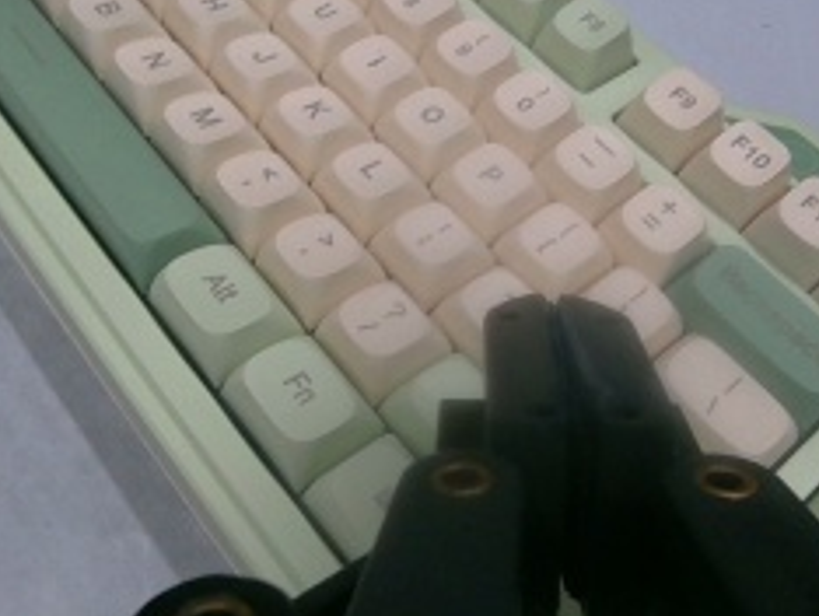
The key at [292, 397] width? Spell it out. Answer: Two centimetres.
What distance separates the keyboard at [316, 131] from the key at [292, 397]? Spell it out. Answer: Six centimetres.
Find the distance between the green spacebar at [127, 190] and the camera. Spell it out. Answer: Fourteen centimetres.
